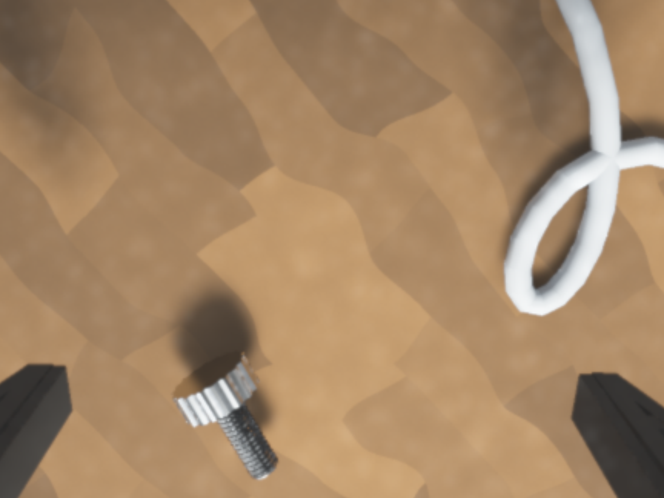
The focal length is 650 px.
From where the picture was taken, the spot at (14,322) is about 15.6 cm away.
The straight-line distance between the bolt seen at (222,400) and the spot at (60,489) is 5.7 cm.
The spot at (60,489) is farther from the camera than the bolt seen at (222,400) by 2.2 cm.
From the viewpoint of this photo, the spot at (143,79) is 14.6 cm away.
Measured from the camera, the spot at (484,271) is 16.1 cm away.
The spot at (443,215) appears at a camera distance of 15.8 cm.
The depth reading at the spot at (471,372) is 16.7 cm.
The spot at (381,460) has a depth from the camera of 17.0 cm.
